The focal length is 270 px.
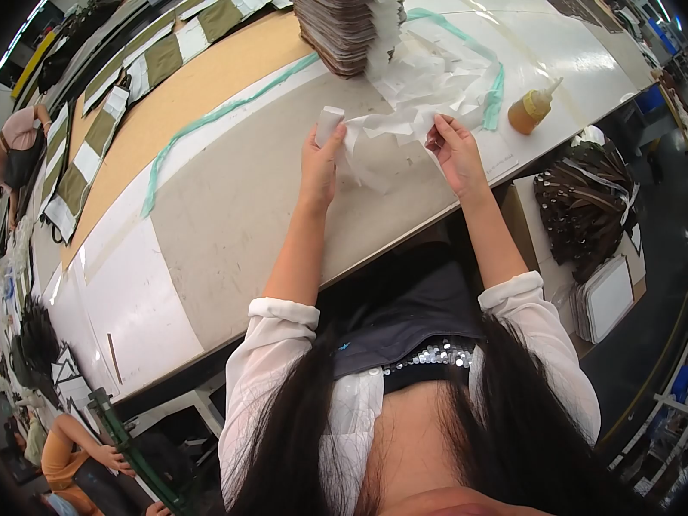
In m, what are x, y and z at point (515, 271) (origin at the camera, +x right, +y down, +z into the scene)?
(0.262, 0.021, 0.345)

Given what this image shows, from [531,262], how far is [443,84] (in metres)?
0.395

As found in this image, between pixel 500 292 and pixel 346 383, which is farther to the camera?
pixel 500 292

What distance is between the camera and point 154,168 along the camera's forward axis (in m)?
0.457

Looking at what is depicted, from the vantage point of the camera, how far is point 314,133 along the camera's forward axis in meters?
0.356

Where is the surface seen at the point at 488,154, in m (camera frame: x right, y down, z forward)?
(0.273, -0.197, 0.420)

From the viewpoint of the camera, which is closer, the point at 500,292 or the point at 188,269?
the point at 500,292

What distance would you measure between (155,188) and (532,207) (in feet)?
2.634

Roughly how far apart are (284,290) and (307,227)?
0.097 m

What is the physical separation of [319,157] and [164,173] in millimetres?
384

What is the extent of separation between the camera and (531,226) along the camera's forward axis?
43.2 centimetres

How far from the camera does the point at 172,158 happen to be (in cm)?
46.5

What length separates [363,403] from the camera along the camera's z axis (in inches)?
9.08

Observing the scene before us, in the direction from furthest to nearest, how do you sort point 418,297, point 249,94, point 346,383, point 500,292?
point 418,297 → point 249,94 → point 500,292 → point 346,383

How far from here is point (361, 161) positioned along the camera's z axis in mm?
436

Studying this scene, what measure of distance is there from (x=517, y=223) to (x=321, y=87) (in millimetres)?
485

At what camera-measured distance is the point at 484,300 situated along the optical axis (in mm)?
387

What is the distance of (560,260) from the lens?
1.363 ft

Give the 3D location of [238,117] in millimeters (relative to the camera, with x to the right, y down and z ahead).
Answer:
(-218, -286, 455)

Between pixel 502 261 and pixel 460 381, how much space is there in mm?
205

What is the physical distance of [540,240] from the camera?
42.8 centimetres

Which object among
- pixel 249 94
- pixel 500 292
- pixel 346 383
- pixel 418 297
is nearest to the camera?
pixel 346 383

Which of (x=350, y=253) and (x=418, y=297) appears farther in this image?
(x=418, y=297)
